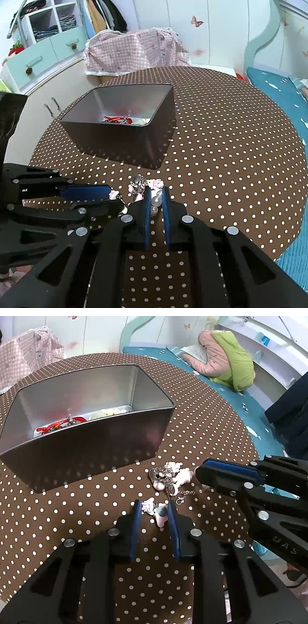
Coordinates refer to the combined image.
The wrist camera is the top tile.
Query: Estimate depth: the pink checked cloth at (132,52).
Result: 78.0 cm
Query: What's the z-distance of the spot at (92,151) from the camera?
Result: 20.2 cm
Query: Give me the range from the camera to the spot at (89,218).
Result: 10.5 cm
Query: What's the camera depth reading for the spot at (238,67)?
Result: 112.8 cm
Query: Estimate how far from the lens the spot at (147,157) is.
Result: 16.1 cm
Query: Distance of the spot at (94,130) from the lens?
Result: 15.7 cm
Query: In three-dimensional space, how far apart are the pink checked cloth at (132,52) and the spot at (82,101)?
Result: 81.3 cm
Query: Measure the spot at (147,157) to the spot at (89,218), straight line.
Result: 8.8 cm
